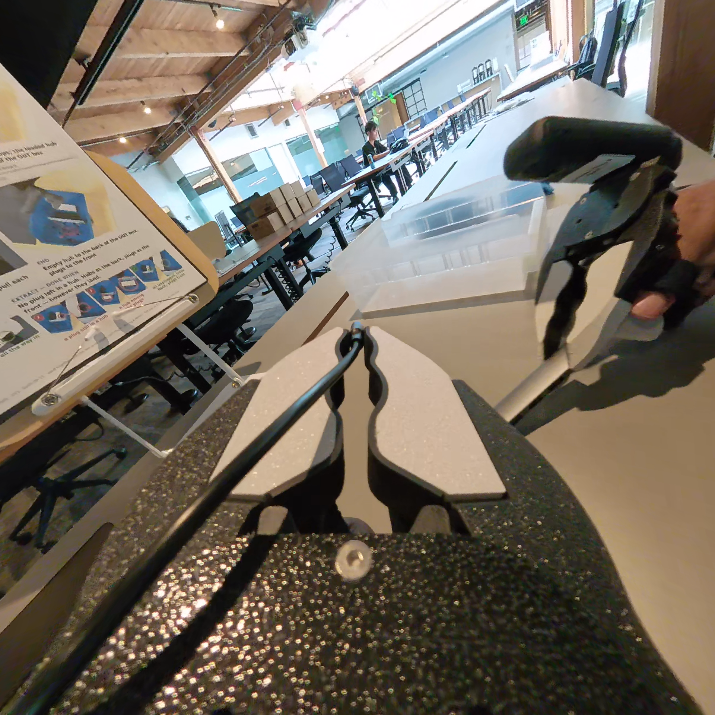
1. Can you tell how far the hub seen at (530, 387) is from the camera, in metres? Leave out the unit.
0.234
2. Tell me how far into the scene the spot at pixel (427, 414) sits, measured from the camera. Use metres. Leave out the unit.
0.082
3. Of the two, the instruction board seen at (77, 251) and the grey table seen at (619, 483), which is closest to the camera?
grey table
4. is the spot at pixel (664, 199) nearer to camera compared to the spot at pixel (122, 499)
yes
5. Of the two, the spot at pixel (488, 530) and the spot at pixel (153, 270), which one is farther back?
spot at pixel (153, 270)
